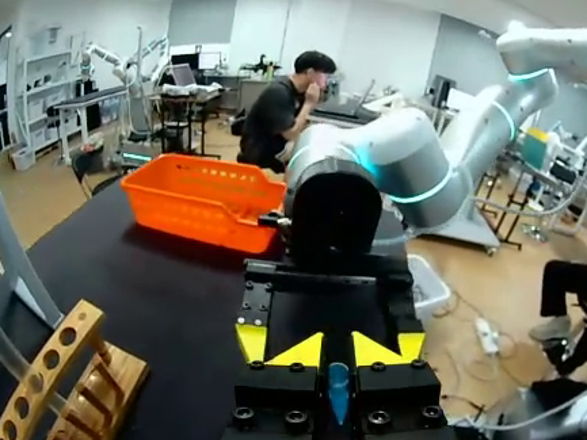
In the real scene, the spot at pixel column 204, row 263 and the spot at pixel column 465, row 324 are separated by 143.1 cm, point to point.
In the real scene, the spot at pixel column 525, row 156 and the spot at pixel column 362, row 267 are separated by 247.6 cm, point to point.
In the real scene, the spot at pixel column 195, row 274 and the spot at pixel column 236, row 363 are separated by 15.9 cm, point to point.
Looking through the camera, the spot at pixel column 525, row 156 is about 178.1 cm away.
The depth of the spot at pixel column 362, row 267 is 23.4 cm.
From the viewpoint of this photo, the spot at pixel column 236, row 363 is 28.7 cm away.
